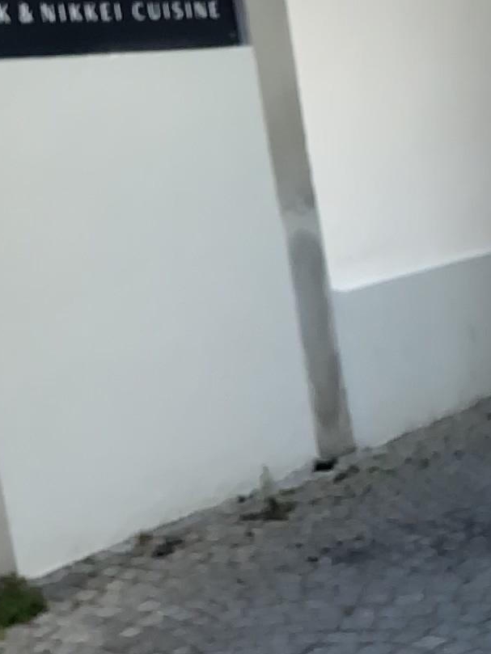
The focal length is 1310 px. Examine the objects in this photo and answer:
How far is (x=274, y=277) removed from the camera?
4.92 m

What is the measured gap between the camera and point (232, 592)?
369 cm

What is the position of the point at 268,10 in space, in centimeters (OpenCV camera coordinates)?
(9, -119, 492)

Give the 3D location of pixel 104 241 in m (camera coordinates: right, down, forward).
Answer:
(-0.46, -0.28, 4.31)

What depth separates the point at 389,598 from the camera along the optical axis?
3.47m

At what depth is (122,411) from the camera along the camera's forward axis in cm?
434

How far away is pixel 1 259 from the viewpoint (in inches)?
157

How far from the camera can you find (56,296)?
4.14 metres

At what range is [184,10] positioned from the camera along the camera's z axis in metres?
4.67

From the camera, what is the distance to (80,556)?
4139mm

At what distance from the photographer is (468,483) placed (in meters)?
4.51
